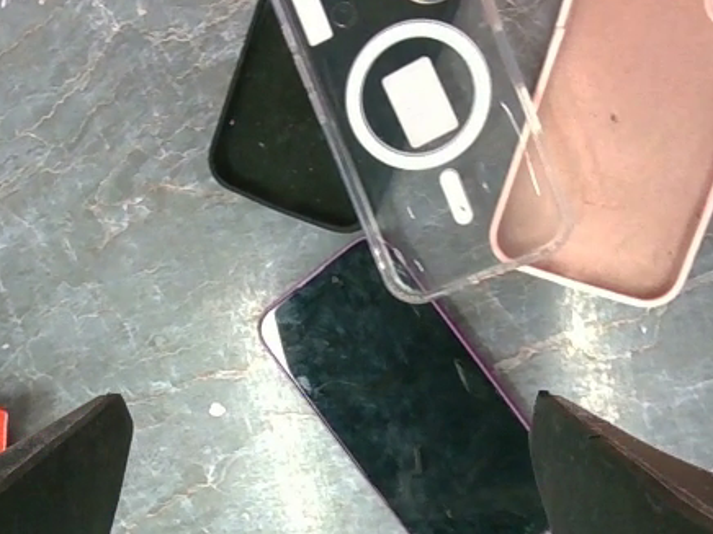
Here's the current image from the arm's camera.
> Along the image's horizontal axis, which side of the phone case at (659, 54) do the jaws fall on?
Left
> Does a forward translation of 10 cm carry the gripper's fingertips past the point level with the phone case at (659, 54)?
No
